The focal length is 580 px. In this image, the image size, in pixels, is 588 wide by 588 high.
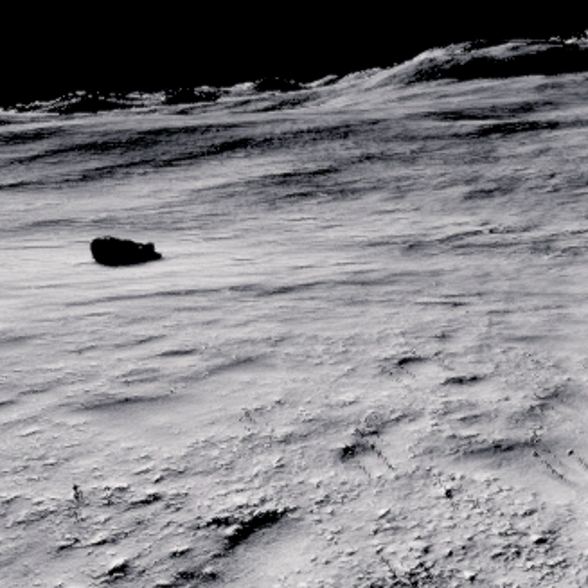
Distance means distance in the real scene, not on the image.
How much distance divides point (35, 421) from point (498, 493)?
471 cm

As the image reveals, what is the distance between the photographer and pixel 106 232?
2831 centimetres

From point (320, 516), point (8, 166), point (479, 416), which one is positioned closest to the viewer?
point (320, 516)

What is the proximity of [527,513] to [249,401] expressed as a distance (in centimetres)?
344

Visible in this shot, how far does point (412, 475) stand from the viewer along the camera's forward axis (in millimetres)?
4652

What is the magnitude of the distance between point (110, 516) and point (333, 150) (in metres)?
56.1

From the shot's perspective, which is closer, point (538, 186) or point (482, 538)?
point (482, 538)

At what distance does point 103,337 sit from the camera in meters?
9.82

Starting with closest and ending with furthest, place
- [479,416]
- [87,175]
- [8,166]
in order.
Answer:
1. [479,416]
2. [87,175]
3. [8,166]

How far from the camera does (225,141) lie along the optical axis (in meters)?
69.1

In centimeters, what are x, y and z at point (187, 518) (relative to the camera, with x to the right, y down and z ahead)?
(-73, 163, 432)

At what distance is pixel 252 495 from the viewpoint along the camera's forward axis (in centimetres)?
456

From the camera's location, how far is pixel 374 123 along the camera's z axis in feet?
246

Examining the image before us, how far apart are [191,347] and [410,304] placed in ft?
15.4

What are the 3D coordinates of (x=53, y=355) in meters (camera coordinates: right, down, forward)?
(-3.34, 0.88, 8.92)

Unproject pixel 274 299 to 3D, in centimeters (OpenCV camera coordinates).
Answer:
(-34, 12, 1244)

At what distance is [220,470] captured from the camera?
16.5ft

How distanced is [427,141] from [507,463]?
189ft

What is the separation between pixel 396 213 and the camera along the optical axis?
29795 mm

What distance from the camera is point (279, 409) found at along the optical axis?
633 centimetres

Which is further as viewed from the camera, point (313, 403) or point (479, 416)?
point (313, 403)

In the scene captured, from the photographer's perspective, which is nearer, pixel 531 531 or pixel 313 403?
pixel 531 531

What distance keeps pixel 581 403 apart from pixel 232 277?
10929mm
